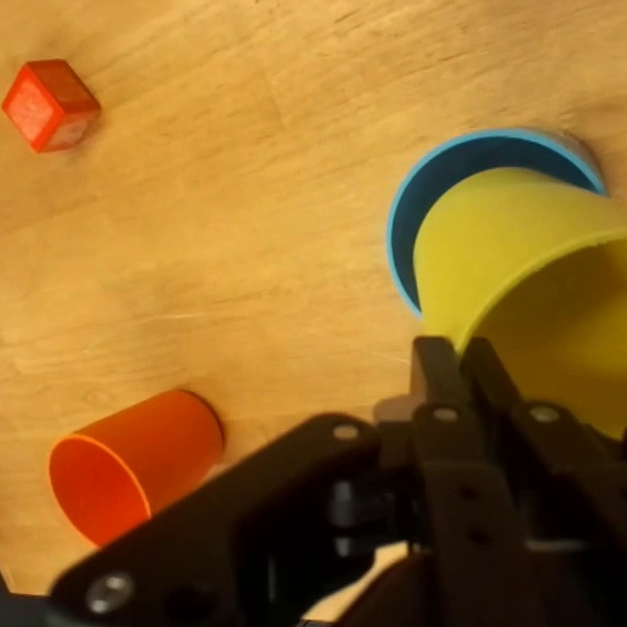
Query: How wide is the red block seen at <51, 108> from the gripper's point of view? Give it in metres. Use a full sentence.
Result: From the image, the width of the red block seen at <51, 108> is estimated at 0.044 m.
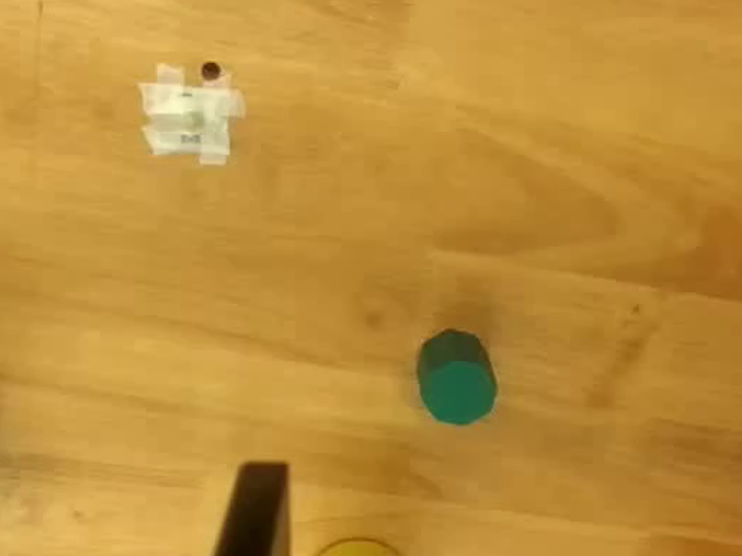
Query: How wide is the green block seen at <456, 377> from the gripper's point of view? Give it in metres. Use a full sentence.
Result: From the image, the width of the green block seen at <456, 377> is estimated at 0.039 m.
